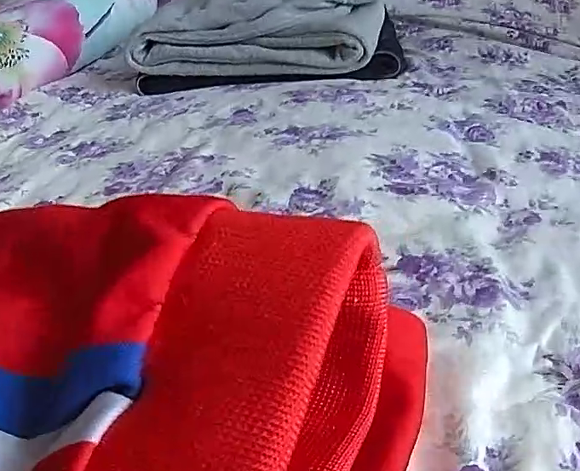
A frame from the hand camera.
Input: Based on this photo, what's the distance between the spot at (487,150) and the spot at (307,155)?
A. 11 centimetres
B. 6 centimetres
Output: A
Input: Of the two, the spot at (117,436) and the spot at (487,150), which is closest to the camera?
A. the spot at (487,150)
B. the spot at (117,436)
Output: B
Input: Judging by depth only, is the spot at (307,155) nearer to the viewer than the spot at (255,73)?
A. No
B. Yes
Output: B
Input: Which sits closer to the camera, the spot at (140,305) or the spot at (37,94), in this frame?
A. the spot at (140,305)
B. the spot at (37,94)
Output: A
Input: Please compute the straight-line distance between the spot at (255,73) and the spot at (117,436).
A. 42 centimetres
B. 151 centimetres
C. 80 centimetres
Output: A
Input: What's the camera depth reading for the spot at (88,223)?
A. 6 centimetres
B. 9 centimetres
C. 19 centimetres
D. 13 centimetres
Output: D
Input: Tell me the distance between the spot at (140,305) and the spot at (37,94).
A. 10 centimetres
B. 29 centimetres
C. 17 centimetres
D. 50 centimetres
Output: D
